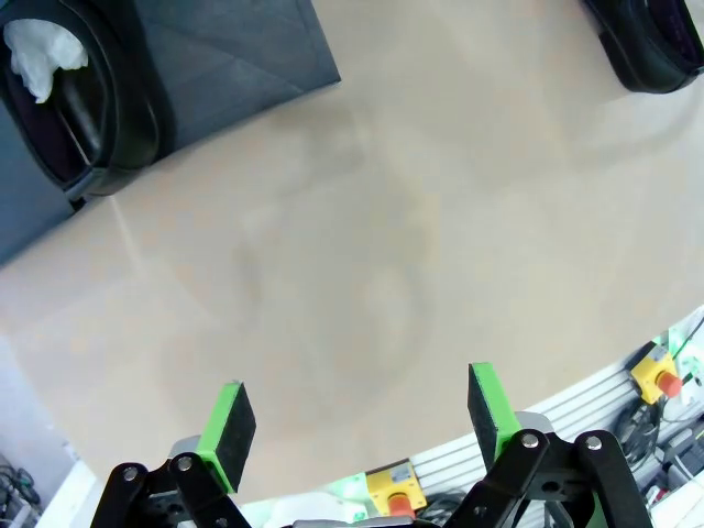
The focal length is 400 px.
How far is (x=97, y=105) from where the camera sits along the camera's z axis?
200mm

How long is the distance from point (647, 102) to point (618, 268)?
0.625 ft

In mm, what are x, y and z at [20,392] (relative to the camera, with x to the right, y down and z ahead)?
(-1543, 563, 1316)

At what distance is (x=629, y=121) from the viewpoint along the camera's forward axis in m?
0.33

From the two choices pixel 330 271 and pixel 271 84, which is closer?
pixel 271 84

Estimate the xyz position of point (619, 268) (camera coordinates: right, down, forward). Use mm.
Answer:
(293, -2, 372)

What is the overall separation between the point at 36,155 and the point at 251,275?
0.21m

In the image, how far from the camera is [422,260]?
352mm

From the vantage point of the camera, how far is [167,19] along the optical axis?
21.1cm

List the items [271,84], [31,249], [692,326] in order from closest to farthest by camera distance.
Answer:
[271,84], [31,249], [692,326]

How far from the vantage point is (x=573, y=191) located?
0.34 metres

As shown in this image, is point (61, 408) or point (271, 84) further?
point (61, 408)

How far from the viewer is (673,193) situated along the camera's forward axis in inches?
13.92

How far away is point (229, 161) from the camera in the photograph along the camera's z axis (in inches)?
12.47

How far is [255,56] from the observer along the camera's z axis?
23.5 cm

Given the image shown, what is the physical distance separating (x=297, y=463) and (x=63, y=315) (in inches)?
11.87

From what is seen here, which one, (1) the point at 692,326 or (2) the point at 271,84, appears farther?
(1) the point at 692,326

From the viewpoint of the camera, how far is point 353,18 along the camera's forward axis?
0.955 ft

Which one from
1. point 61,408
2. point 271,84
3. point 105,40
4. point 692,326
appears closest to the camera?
point 105,40

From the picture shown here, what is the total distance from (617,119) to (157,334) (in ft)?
1.68

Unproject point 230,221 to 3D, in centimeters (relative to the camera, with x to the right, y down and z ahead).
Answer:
(-10.6, -4.2, 33.1)

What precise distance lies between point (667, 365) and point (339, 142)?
633mm

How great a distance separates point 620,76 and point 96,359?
62.0cm
